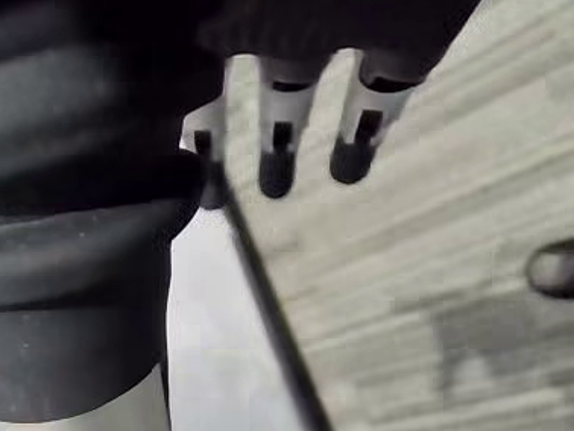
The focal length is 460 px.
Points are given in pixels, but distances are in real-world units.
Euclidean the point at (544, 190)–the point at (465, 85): 14.3 cm
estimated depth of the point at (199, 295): 52.1 cm
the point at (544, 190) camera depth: 52.0 cm
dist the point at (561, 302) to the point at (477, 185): 15.0 cm
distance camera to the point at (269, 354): 59.5 cm
